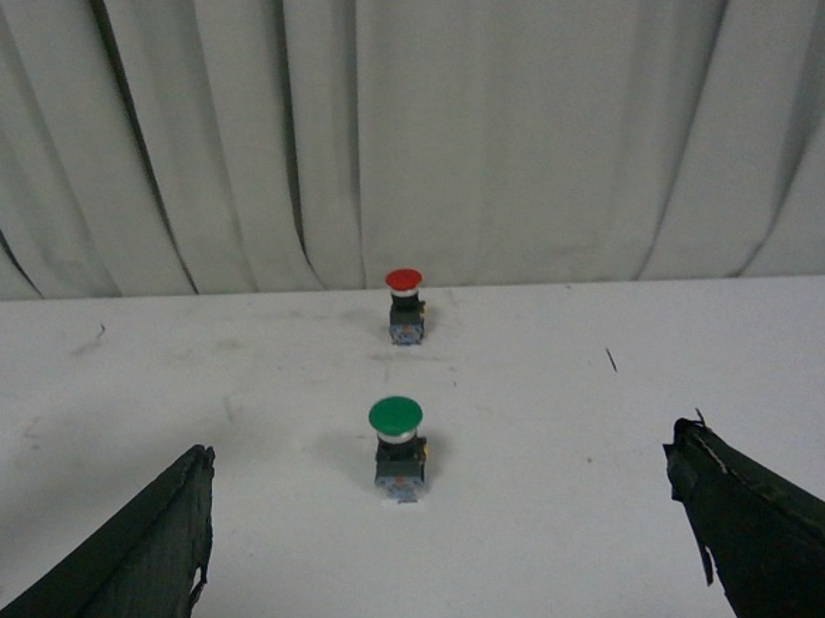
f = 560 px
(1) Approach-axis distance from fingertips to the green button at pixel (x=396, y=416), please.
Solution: 0.237 m.
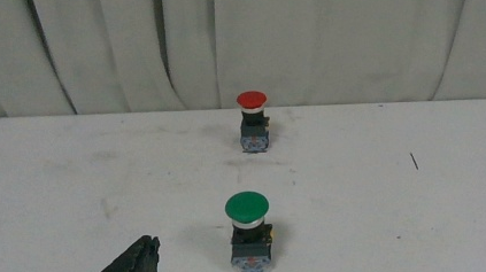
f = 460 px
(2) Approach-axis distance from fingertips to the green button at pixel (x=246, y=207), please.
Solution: 0.240 m.
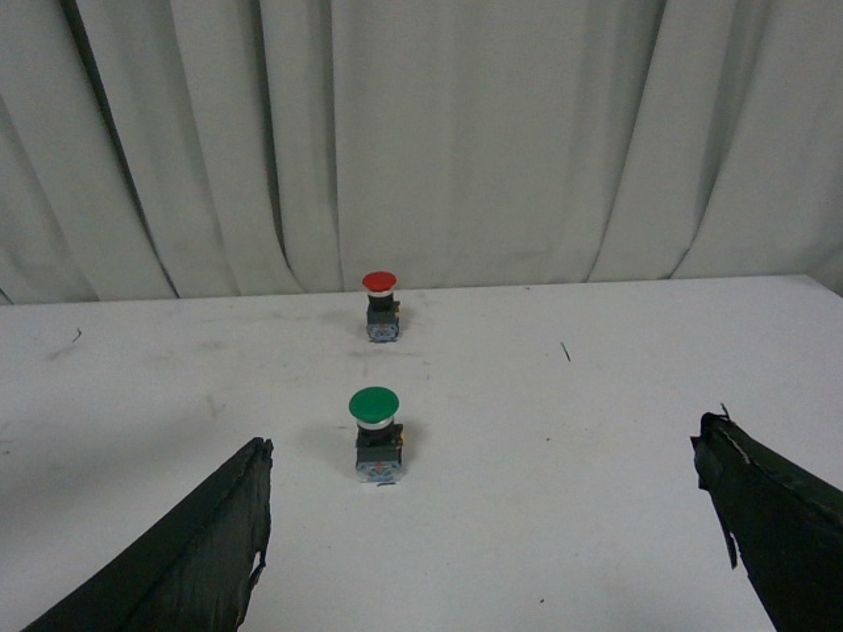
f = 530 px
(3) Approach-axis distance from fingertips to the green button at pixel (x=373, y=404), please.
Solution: 0.240 m.
